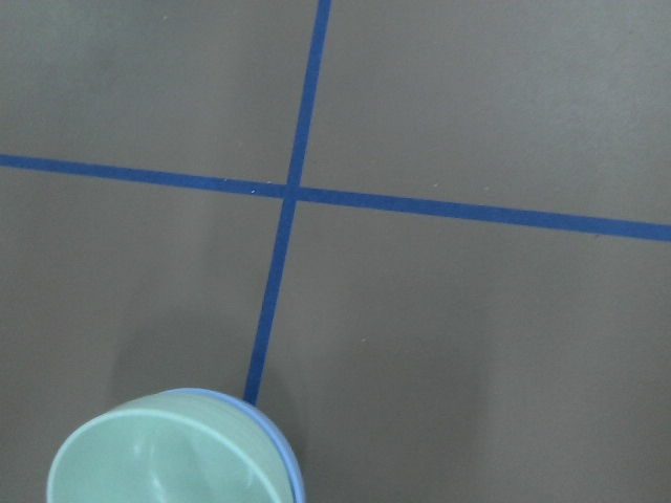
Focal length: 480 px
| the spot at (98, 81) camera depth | 39.4cm. |
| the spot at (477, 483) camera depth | 29.0cm. |
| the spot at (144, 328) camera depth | 35.0cm. |
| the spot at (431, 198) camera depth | 32.3cm. |
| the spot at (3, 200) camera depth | 39.5cm. |
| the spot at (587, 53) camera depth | 31.6cm. |
